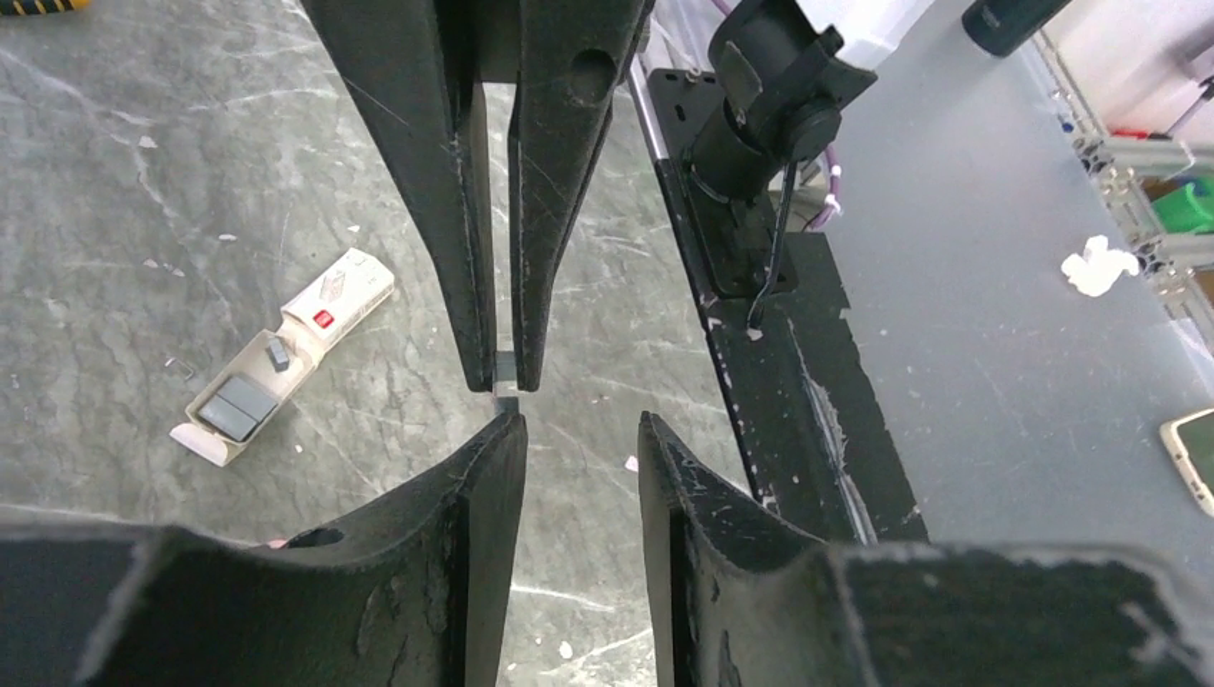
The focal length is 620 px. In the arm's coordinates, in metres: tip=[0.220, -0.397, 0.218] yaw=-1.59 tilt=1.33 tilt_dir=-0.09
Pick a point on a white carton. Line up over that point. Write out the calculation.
White carton: at (340, 299)
Going straight down, the gripper lands at: (489, 534)
Gap right in the picture ~ -0.092 m
Gap up in the picture ~ 0.111 m
Picture right, in the arm's axes = (cos(yaw), sin(yaw)) = (cos(-1.59), sin(-1.59)) = (-0.019, -1.000)
Picture up, in the arm's axes = (-sin(yaw), cos(yaw)) = (1.000, -0.019)
Move = gap right * picture right + gap up * picture up = -0.092 * (-0.019, -1.000) + 0.111 * (1.000, -0.019) = (0.113, 0.090) m
New position = tip + move = (0.220, -0.397) + (0.113, 0.090) = (0.333, -0.307) m
Length of the move = sqrt(0.113**2 + 0.090**2) = 0.144 m
Lined up to begin with (within 0.02 m)? 0.144 >= 0.02, so no
